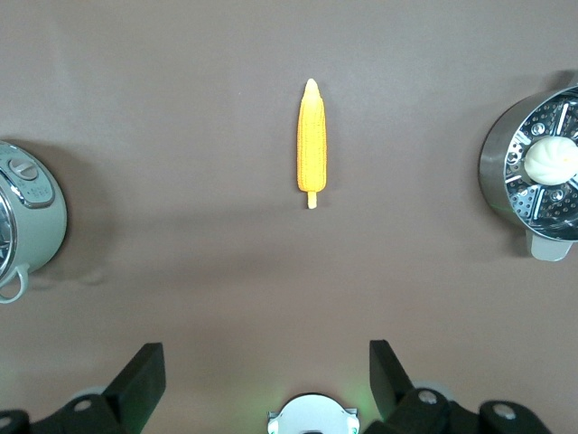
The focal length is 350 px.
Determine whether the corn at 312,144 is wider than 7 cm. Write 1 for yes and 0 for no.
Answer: 0
